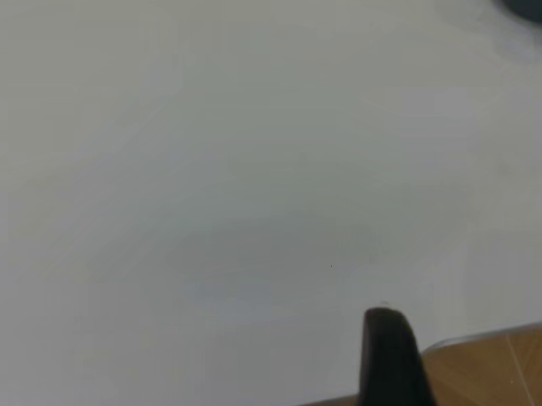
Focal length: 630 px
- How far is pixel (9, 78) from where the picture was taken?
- 54.9 centimeters, roughly.
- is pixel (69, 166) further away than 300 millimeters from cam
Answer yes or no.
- Yes.
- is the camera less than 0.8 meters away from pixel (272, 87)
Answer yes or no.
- Yes.
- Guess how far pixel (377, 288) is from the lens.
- The camera is 44.6 centimeters from pixel (377, 288).
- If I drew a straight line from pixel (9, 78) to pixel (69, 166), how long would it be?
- It comes to 10.9 centimeters.
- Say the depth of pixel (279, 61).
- The camera is 53.7 centimeters from pixel (279, 61).
